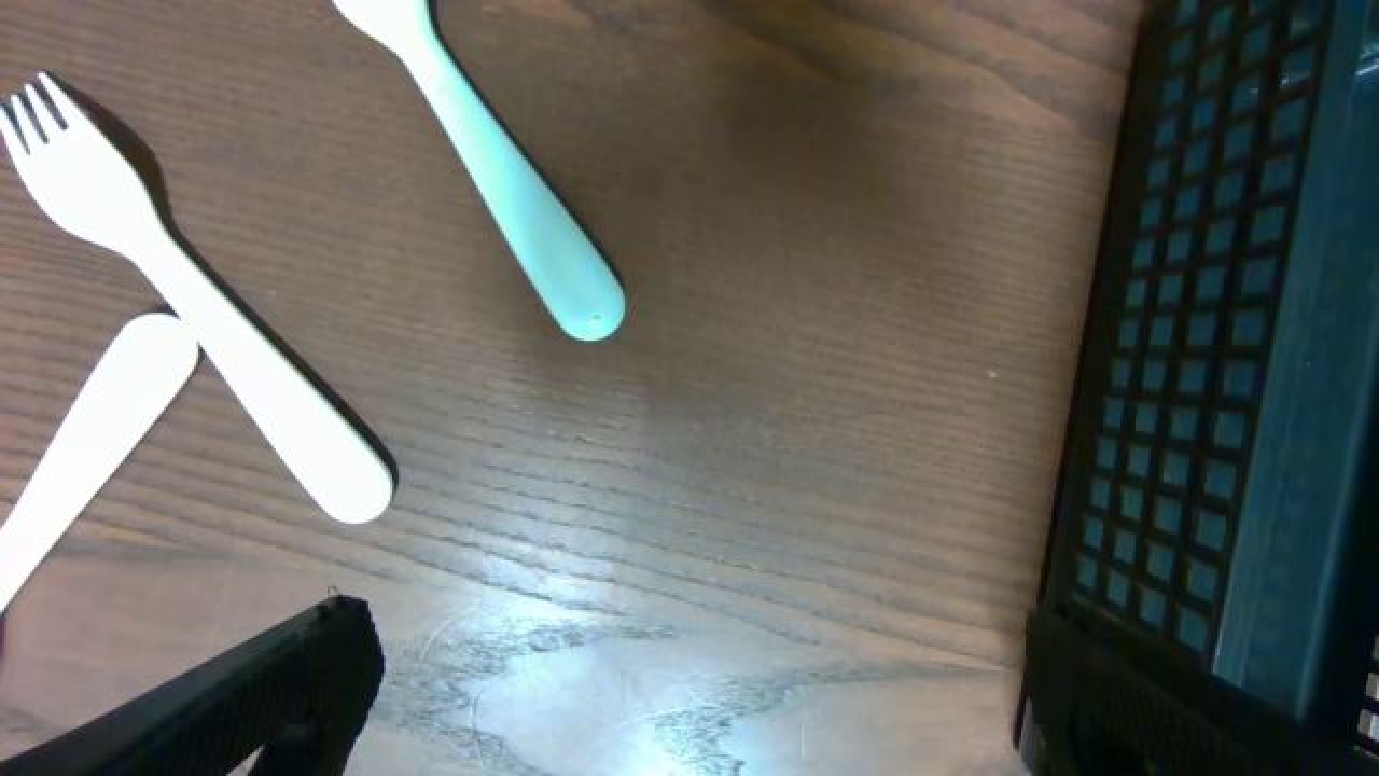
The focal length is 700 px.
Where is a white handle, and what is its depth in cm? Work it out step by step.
Pixel: (141, 373)
Endpoints: (54, 440), (106, 479)
Span in the image = sqrt((106 - 54)^2 + (479 - 440)^2) = 65 px
Physical span: about 1.9 cm
Distance from the camera = focal length * physical span / span in the image = 700 * 1.9 / 65 = 20.5 cm
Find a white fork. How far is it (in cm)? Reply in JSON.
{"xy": [78, 175], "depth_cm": 19.9}
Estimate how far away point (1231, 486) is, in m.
0.16
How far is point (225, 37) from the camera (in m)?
0.21
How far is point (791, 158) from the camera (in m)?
0.22
